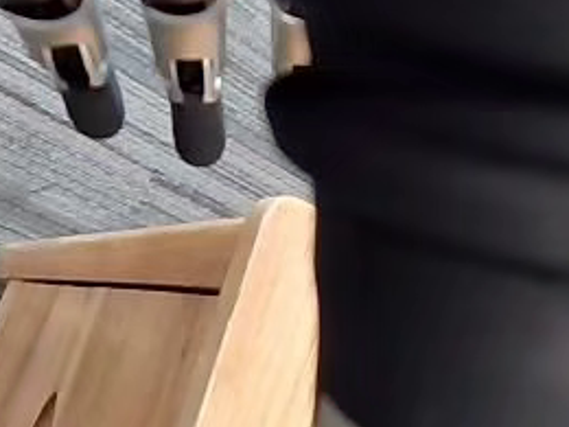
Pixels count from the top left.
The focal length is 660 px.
Are the camera and the surface at (381, 71) separated by more than 100 millimetres? (yes/no) no
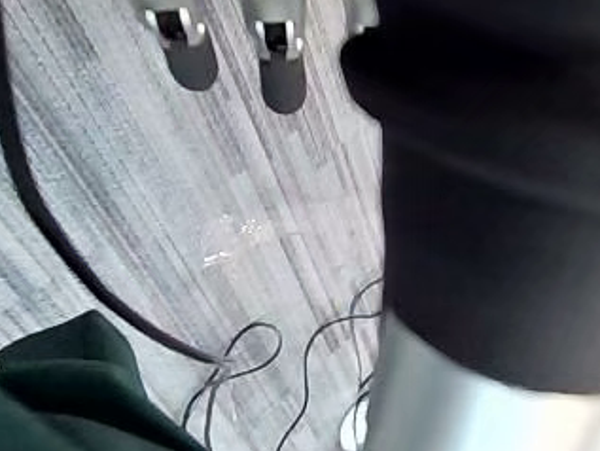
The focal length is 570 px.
Are the camera and the surface at (392, 285) separated by more than 35 millimetres? (yes/no) yes
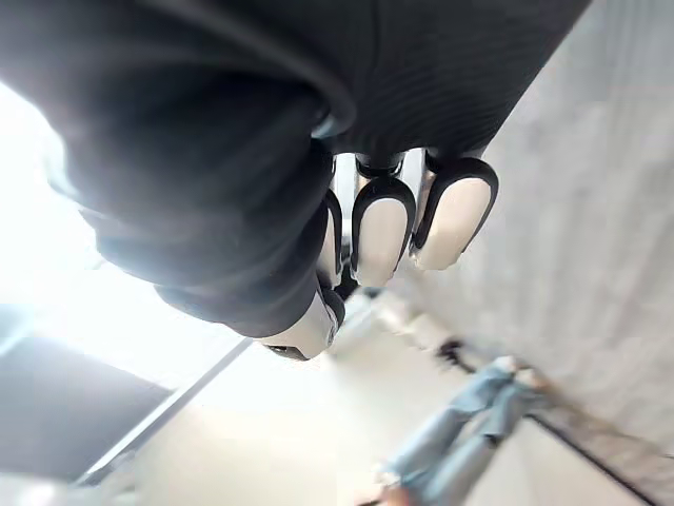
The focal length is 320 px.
Are the camera and the surface at (383, 116) separated by more than 200 millimetres? (yes/no) no
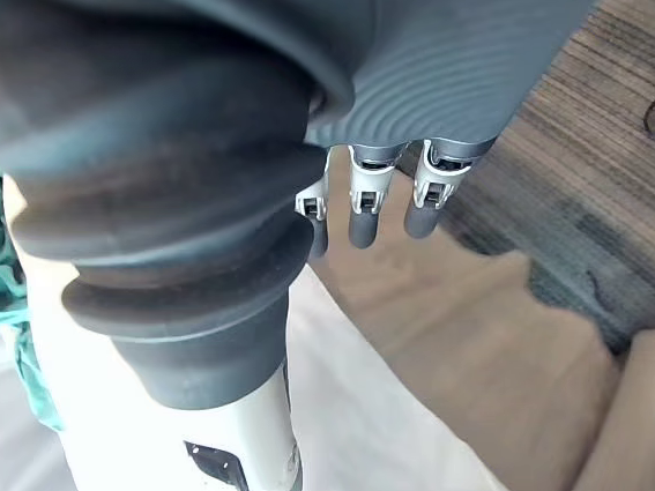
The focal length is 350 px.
Are the camera and the surface at (144, 98) separated by more than 20 millimetres? (yes/no) yes
